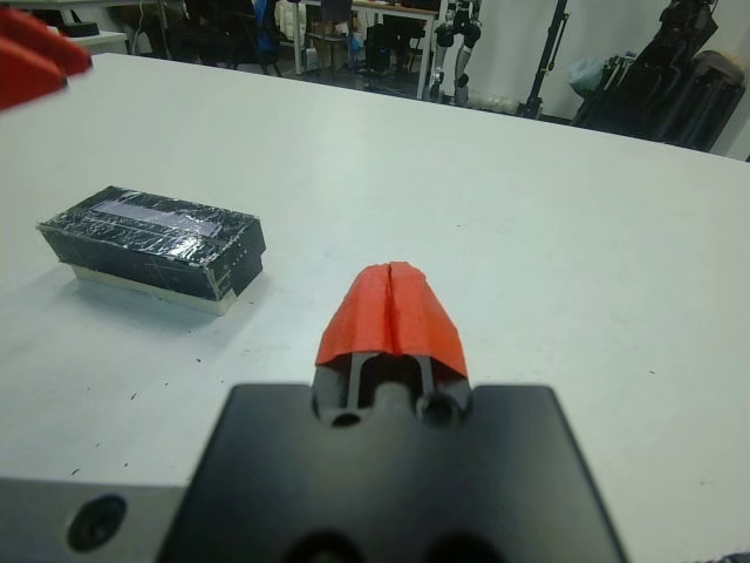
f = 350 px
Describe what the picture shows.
A closed gripper with red-orange fingertips is over a white table with a dark, tape-covered box to the left, in a room with desks and equipment behind.
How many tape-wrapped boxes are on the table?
Just one.
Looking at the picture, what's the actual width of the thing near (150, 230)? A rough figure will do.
About 0.06 metres
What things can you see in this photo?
A gripper with red-orange tips, a dark taped box, a white table, and desks, chairs and dark equipment in the background.
